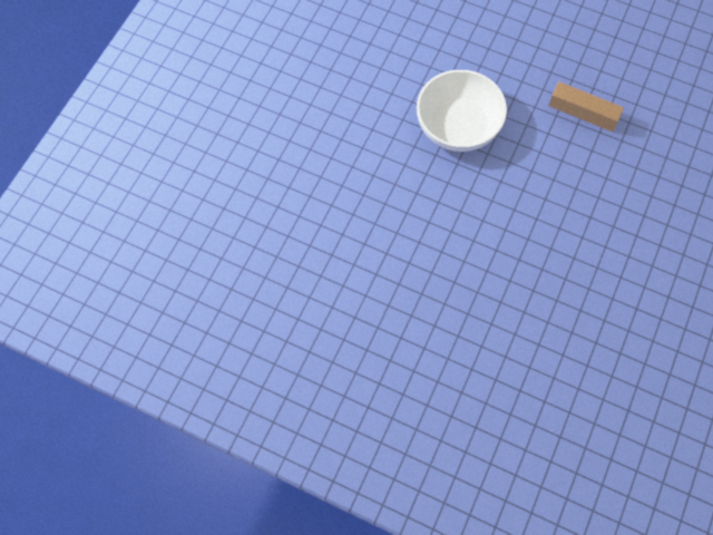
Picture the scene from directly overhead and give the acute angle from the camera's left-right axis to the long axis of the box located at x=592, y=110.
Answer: around 27°
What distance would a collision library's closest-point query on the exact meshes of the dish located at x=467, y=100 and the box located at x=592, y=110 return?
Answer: around 2 inches
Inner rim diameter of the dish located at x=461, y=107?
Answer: around 3 inches
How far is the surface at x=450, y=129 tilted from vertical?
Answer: around 90°
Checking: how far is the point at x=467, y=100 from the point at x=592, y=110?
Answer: around 5 inches
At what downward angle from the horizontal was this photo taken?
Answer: around 69°
